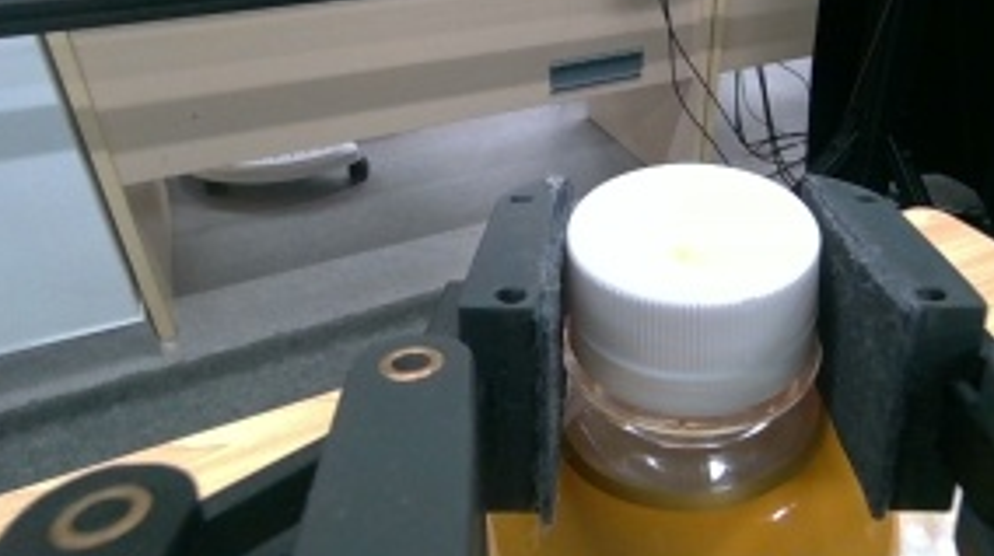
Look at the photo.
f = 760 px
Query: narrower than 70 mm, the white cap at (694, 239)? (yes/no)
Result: yes
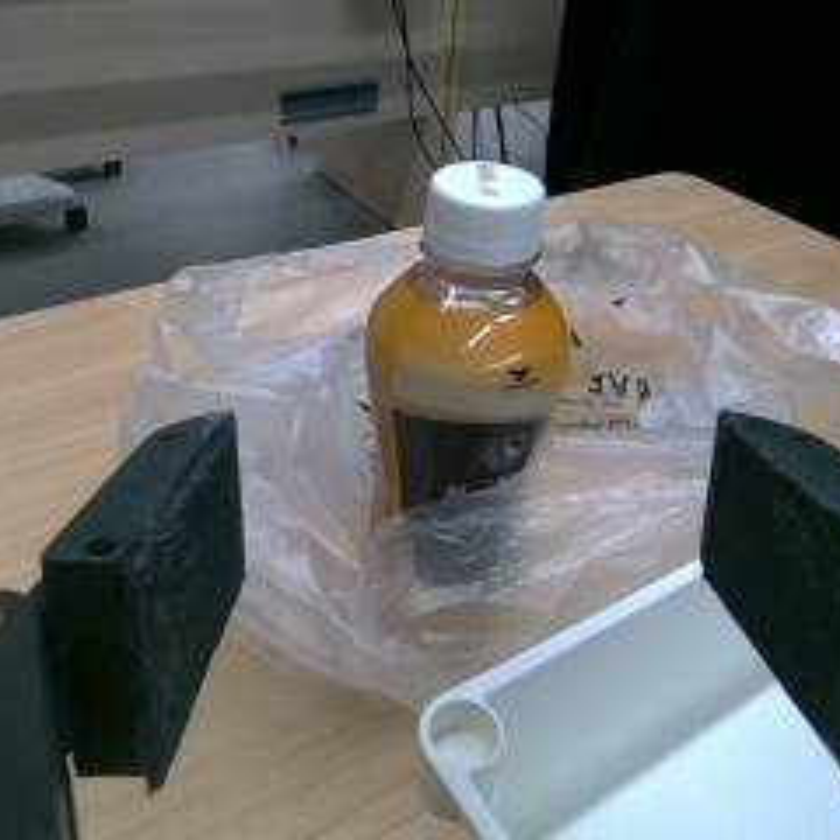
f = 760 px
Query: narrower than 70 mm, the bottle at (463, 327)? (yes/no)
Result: yes
